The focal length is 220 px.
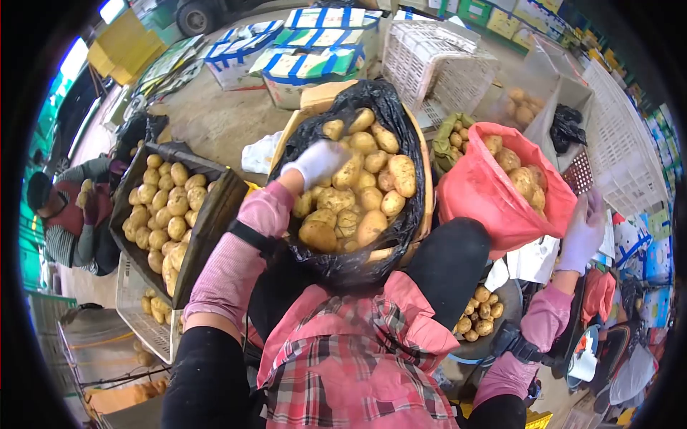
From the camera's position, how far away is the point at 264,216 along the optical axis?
301 mm

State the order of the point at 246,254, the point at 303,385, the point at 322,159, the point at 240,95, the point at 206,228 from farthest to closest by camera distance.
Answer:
1. the point at 240,95
2. the point at 206,228
3. the point at 322,159
4. the point at 246,254
5. the point at 303,385

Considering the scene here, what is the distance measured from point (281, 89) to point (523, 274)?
1263 millimetres

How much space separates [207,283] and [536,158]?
0.709 meters

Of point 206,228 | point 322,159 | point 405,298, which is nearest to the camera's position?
point 322,159

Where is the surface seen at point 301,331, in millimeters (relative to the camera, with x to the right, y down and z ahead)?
(-104, 200, 401)

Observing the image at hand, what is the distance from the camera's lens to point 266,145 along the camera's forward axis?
942 millimetres

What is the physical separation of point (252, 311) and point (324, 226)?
274 mm

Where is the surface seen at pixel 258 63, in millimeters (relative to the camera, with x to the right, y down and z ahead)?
(-410, -728, 679)

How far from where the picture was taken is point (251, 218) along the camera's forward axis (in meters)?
0.298

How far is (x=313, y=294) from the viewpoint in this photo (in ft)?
1.641

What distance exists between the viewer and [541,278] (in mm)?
596

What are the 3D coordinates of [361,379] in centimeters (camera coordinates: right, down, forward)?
(0.9, 18.2, 22.7)

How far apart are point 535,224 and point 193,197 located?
875mm

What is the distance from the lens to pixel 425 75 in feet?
1.774

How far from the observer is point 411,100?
712 millimetres

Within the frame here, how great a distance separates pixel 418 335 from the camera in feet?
1.188

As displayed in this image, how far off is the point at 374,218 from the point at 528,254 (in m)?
0.640

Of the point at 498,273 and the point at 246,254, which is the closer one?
the point at 246,254

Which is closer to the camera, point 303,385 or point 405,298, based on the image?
point 303,385

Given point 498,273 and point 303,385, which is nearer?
point 303,385

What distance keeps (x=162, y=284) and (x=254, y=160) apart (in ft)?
2.200

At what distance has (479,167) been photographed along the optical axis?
35.9 centimetres
